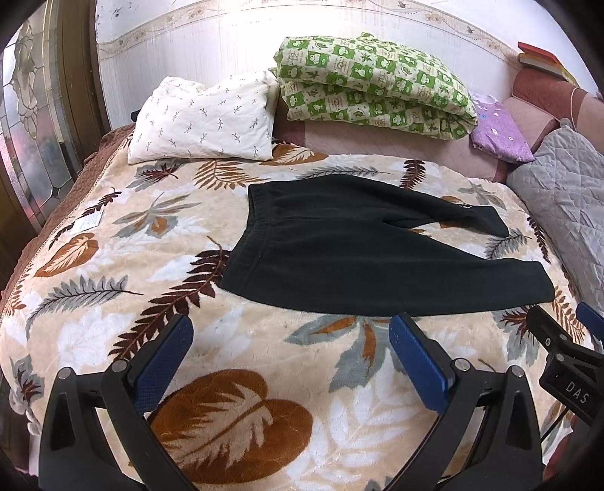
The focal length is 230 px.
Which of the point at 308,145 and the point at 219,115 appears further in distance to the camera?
the point at 308,145

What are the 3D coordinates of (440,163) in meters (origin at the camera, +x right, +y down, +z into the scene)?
(0.429, -0.239, 0.529)

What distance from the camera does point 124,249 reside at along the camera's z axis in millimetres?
293

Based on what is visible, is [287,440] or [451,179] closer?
[287,440]

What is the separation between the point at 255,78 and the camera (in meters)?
0.541

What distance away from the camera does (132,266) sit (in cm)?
27.0

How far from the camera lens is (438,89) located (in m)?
0.335

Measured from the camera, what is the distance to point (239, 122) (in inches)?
18.23

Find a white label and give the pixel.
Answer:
[88, 223]

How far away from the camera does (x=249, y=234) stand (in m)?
0.301

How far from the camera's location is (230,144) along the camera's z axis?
0.472 meters

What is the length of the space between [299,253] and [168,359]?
214 millimetres

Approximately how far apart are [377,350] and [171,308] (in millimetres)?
223

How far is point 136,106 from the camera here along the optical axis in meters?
0.785

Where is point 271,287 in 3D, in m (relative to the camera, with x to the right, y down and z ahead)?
(-0.020, 0.044, 0.255)

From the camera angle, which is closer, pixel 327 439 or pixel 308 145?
pixel 327 439

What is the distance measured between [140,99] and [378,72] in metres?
1.034

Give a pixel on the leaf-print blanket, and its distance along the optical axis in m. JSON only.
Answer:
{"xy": [113, 309], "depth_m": 0.213}

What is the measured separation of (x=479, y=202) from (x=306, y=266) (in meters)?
0.486
